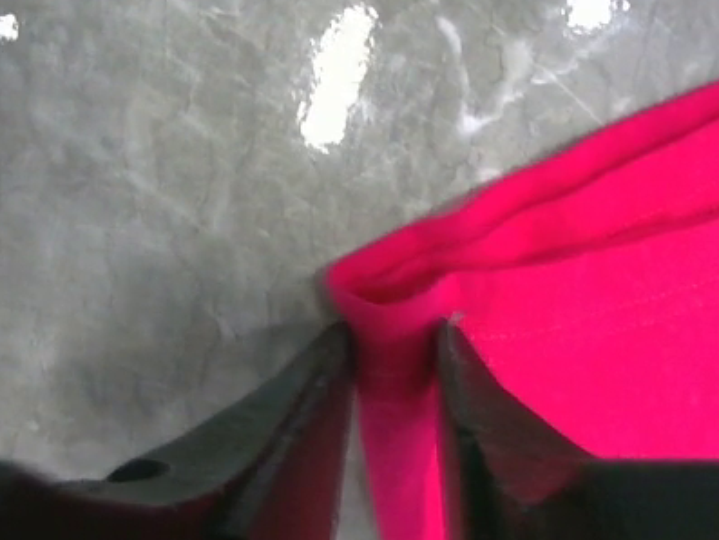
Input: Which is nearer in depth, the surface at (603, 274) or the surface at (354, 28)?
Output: the surface at (354, 28)
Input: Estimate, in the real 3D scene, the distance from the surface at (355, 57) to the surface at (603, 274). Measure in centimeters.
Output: 7.4 centimetres
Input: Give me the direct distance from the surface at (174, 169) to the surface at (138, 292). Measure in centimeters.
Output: 2.5 centimetres
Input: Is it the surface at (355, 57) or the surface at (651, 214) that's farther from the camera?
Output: the surface at (651, 214)
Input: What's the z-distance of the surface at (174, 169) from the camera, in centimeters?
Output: 13.7 centimetres
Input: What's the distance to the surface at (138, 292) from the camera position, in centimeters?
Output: 14.1 centimetres
